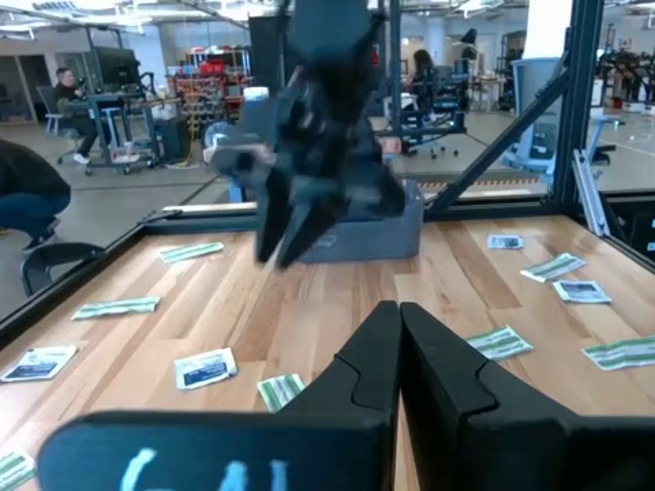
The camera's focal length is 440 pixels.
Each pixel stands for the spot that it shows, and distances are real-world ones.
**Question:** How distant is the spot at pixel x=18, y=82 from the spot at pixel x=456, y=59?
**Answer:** My estimate is 4.22 m.

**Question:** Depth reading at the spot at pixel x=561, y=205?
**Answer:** Looks like 0.75 m.

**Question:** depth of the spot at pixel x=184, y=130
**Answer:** I'd say 4.53 m.

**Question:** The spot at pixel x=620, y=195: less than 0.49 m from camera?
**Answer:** no

